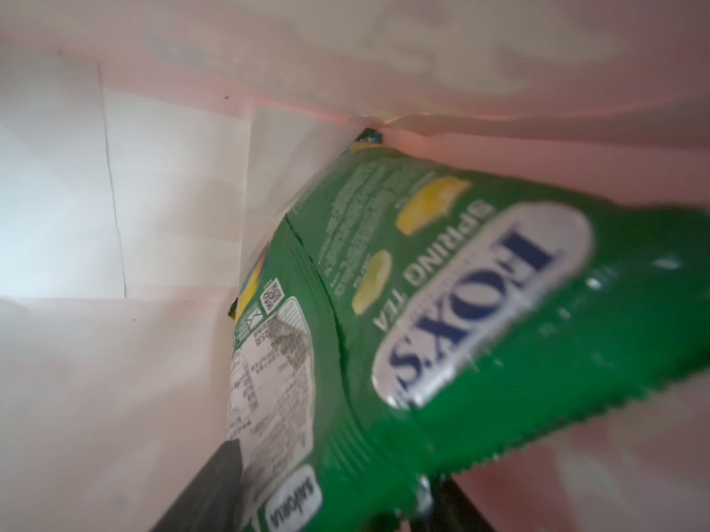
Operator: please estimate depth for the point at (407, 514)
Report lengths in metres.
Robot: About 0.060 m.
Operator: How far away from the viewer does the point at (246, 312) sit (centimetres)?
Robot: About 13.4 cm.
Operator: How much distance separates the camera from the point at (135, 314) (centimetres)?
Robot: About 15.1 cm.
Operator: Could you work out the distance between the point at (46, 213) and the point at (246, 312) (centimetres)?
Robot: About 11.6 cm.
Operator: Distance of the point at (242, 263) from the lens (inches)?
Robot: About 6.8 in.
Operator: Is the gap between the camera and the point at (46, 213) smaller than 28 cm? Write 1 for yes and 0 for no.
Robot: 1
